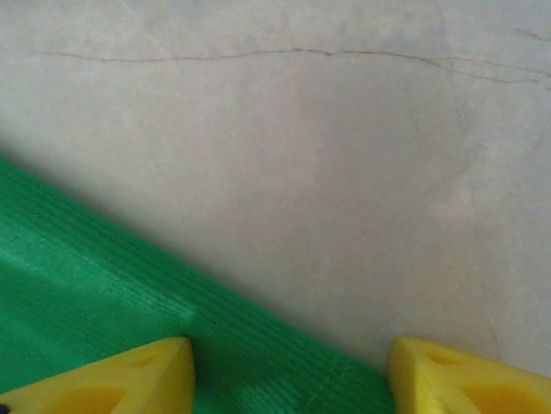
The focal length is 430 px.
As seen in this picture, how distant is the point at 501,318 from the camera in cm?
8.5

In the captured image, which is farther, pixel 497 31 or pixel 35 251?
pixel 35 251

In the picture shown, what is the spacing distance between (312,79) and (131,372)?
0.063 meters

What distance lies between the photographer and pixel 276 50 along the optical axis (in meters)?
0.081

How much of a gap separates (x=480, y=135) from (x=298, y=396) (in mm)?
63

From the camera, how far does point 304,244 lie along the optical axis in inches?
3.54

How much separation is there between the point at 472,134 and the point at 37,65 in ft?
0.300

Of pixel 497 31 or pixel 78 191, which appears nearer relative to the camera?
pixel 497 31

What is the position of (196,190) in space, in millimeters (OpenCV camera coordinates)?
(-17, -3, 92)

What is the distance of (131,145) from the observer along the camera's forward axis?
3.63 inches

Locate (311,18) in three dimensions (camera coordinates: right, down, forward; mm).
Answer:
(7, -35, 79)

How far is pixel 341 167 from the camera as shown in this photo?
0.084m

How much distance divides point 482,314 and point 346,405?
1.33 inches

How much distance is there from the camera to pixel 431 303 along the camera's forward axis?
8.7 centimetres

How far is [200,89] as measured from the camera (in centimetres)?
8.6

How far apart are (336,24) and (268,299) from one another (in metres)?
0.059

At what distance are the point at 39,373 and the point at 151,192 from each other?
5.9 centimetres

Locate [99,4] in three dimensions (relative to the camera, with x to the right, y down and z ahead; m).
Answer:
(-0.036, -0.041, 0.086)

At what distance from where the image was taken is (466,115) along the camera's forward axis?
0.078 m

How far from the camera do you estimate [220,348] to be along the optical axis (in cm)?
9.2
